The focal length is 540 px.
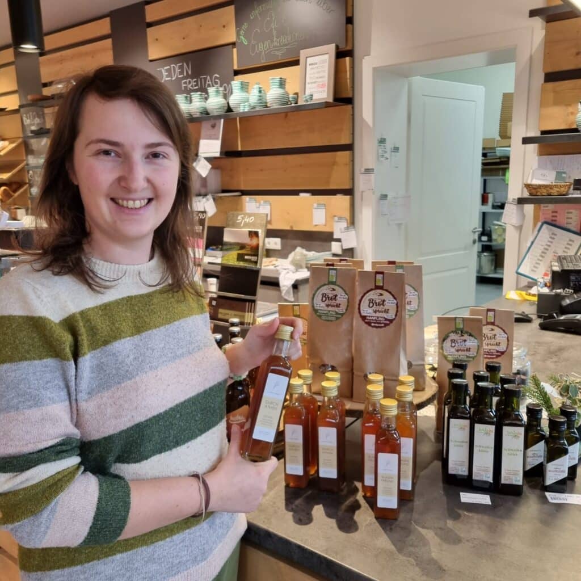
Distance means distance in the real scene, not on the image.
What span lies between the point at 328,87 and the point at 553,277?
6.37ft

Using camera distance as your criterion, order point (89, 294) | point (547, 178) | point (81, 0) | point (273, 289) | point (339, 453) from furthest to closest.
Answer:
point (81, 0)
point (273, 289)
point (547, 178)
point (339, 453)
point (89, 294)

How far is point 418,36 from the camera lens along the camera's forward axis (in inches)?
136

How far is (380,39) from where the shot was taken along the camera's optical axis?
358cm

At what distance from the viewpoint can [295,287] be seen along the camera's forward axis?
3.68 metres

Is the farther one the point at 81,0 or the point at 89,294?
the point at 81,0

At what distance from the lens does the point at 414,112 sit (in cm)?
410

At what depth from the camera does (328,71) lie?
3705 mm

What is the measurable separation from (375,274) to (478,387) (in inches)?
12.9

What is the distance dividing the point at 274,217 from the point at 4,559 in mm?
3216

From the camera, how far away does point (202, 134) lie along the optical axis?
14.5 feet

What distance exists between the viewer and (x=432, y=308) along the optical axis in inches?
175

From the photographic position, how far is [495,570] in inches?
36.4

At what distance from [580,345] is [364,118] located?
2.19 metres

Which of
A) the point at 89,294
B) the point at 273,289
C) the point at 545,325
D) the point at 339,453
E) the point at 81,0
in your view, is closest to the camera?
the point at 89,294

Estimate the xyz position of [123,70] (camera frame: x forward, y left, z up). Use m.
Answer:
(0.89, 0.27, 0.36)

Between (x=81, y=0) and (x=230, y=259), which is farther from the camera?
(x=81, y=0)

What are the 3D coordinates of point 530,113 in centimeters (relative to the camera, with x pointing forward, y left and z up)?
(315, -139, 103)

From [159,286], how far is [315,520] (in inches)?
22.2

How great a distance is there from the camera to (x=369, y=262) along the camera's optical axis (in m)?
3.86

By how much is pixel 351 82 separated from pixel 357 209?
2.88 feet

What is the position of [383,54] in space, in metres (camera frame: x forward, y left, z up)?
(3.57, -0.61, 1.55)

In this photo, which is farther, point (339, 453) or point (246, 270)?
point (246, 270)
